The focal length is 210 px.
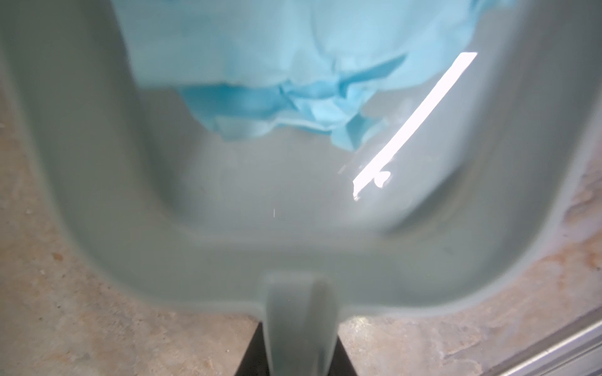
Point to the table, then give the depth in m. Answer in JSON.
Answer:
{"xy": [81, 325], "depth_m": 0.097}

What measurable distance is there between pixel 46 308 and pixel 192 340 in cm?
6.4

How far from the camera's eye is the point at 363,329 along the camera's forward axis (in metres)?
0.102

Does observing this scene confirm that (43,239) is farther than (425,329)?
No

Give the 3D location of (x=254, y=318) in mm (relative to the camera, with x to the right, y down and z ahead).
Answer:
(-17, 52, 97)

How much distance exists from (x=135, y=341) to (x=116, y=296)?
29 millimetres

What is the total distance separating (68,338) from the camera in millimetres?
101

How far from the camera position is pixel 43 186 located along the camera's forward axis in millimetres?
75

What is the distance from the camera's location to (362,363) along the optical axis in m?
0.113

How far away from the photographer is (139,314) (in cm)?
9.5

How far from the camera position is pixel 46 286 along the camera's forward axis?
8.7 centimetres

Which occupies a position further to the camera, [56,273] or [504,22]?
[56,273]

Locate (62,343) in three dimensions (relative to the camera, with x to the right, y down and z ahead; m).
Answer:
(-0.113, 0.066, 0.103)

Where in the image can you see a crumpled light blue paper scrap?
(293, 81)

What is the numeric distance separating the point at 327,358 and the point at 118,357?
11.0cm

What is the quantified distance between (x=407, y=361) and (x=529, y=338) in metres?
0.061

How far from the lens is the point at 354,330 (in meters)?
0.102

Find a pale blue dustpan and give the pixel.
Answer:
(293, 234)

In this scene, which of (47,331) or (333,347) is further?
(47,331)

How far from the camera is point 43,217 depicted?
0.248ft
